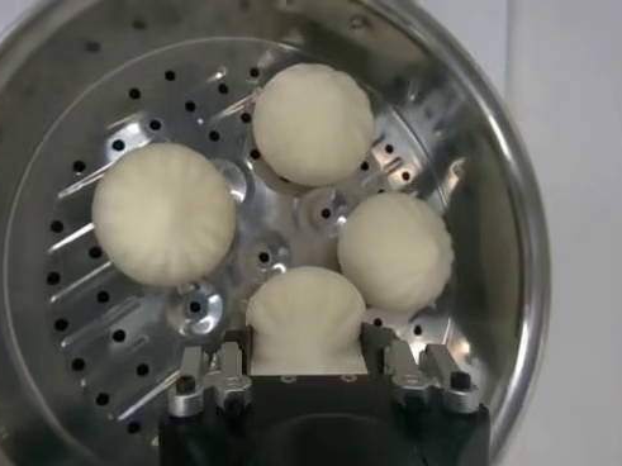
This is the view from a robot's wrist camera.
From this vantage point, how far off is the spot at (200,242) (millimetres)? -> About 205 millimetres
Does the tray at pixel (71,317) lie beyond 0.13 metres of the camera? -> Yes
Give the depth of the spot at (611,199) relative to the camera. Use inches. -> About 17.6 inches
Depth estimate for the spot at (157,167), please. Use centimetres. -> About 20.1 centimetres
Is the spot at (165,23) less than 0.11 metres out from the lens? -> No
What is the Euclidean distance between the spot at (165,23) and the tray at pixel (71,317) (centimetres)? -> About 17.2 centimetres
